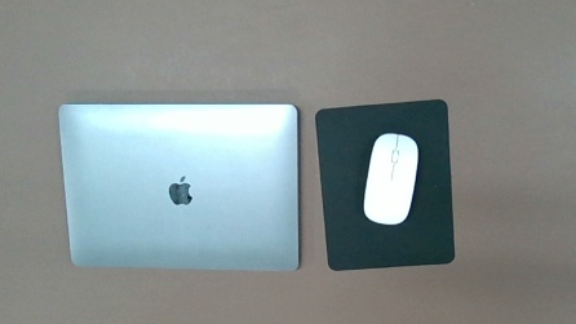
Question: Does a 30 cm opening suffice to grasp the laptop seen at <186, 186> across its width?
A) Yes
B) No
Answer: A)

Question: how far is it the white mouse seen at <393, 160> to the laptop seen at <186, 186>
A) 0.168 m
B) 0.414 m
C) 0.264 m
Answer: C)

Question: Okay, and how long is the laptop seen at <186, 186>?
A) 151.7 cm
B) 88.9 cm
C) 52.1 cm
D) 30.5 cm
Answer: D)

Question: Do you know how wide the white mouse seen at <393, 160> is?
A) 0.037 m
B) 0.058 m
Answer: B)

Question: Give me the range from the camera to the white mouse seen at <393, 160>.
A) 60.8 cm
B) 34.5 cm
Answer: A)

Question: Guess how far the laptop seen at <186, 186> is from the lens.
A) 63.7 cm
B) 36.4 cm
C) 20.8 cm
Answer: A)

